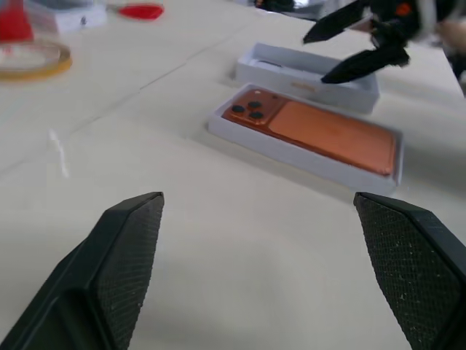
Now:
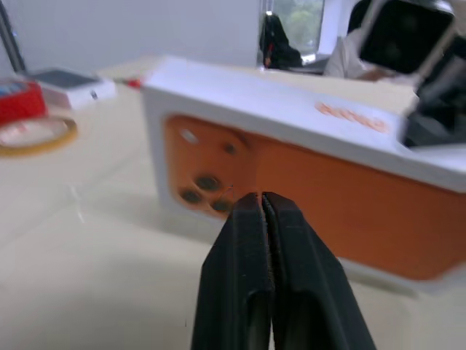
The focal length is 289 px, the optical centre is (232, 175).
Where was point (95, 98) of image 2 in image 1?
[84, 24]
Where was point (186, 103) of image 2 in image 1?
moved
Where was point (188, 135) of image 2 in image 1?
moved
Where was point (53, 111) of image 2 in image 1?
[40, 35]
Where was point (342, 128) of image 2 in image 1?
moved
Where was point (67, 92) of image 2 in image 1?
[55, 16]
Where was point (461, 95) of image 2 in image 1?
moved
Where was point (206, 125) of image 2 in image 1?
moved
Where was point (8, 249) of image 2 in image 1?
[26, 172]
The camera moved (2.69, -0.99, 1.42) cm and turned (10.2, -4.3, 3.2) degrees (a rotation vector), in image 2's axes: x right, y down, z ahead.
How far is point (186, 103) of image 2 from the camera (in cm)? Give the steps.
Match in image 1: it moved, so can't triangulate
Depth by eye ≈ 13.4 cm
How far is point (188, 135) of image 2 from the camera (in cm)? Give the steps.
Match in image 1: it moved, so can't triangulate
Depth by eye ≈ 14.5 cm
